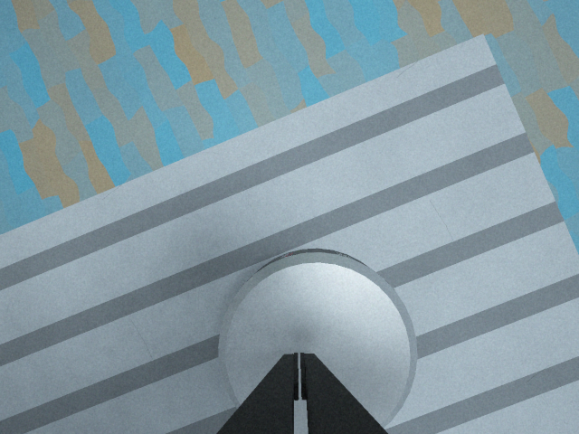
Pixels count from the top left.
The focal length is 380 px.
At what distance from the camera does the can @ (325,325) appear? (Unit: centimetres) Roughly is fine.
Estimated at 16 centimetres.
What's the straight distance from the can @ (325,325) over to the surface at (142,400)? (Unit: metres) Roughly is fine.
I'd say 0.11 metres.
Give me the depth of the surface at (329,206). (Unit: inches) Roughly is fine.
That's 8 inches.
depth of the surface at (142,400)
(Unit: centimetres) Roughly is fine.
It's roughly 20 centimetres from the lens.
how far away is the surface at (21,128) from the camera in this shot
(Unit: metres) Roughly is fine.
The depth is 0.21 metres.
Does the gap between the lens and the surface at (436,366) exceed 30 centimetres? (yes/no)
No.
